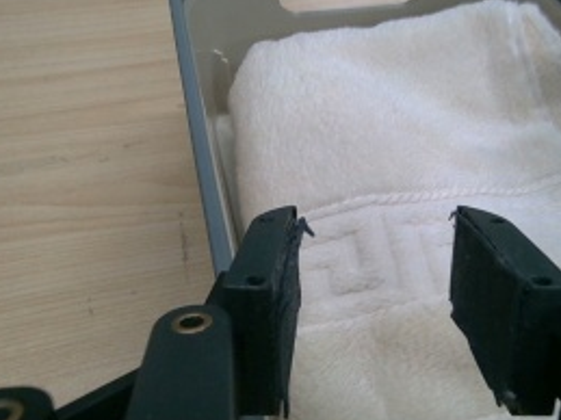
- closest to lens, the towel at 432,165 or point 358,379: point 358,379
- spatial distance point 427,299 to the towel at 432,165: 6.2 cm
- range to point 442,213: 17.6 cm
